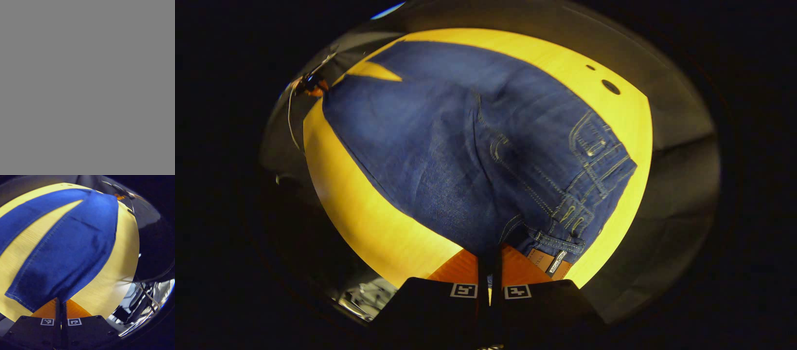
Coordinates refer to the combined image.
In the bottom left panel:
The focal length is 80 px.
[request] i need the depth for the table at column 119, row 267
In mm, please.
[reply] 221 mm.
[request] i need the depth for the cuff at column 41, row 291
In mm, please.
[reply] 121 mm.
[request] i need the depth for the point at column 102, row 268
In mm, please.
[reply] 190 mm.
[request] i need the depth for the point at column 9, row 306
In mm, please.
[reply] 82 mm.
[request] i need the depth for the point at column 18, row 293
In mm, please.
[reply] 98 mm.
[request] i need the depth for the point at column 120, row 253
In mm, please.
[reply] 228 mm.
